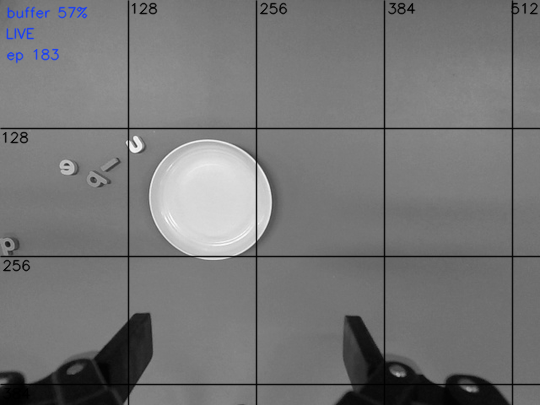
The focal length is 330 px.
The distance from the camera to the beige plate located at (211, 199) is 55cm.
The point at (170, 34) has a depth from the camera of 50cm.
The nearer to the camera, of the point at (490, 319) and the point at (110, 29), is the point at (110, 29).
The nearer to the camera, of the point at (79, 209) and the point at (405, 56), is the point at (405, 56).
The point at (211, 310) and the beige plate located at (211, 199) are 21cm apart.
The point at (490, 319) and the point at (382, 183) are 32cm apart.
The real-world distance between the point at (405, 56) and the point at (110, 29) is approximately 45cm.
